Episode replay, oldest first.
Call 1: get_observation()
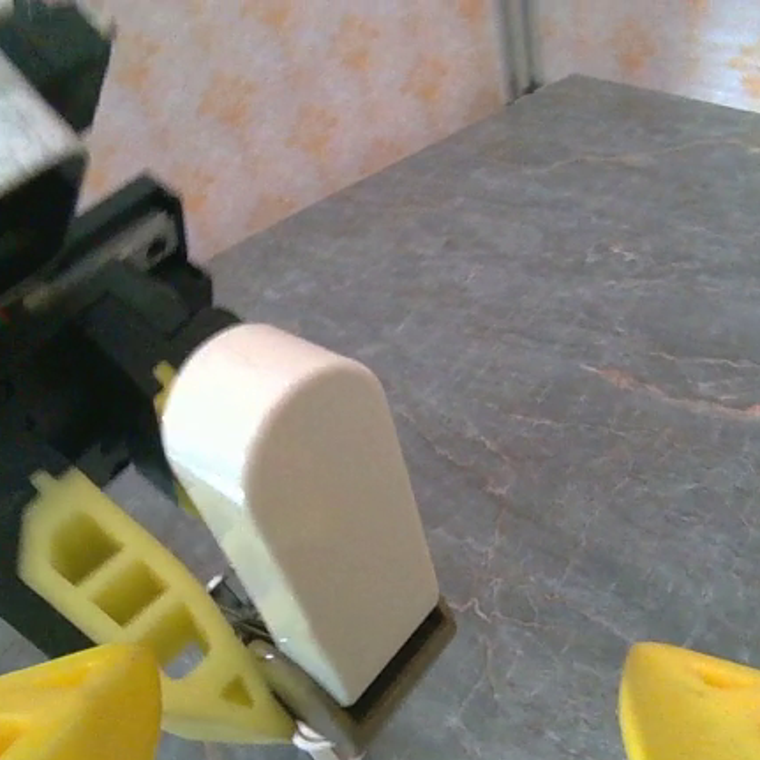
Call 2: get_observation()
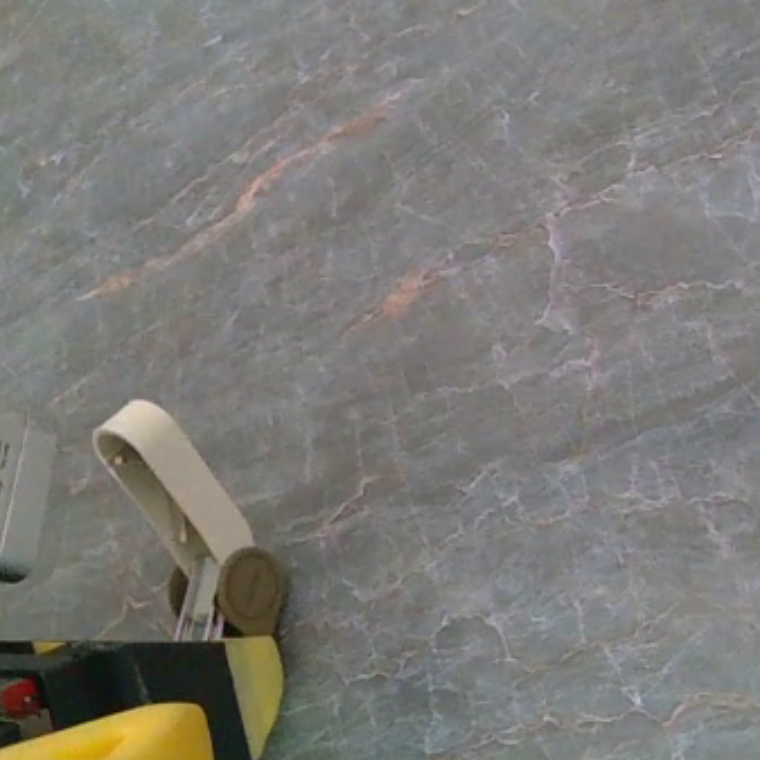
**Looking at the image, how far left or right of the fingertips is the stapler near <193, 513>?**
Around 9.5cm to the left.

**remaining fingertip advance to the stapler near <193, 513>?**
15.7cm along the approach axis.

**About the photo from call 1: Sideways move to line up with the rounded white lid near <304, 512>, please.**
That's 1.0cm to the left.

